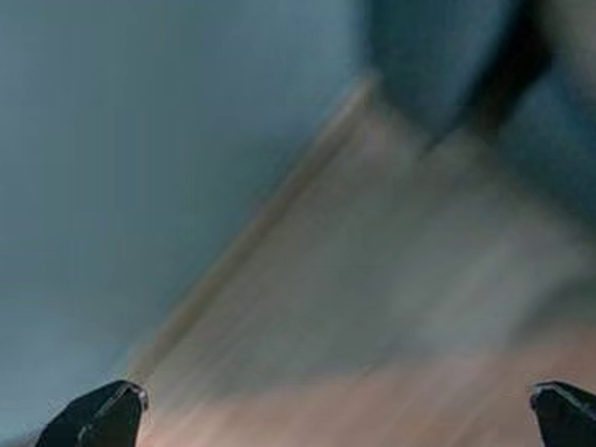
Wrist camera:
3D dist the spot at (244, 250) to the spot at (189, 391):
15.3cm
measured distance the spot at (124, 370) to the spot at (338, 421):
21.1cm
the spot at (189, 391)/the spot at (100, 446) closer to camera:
the spot at (100, 446)
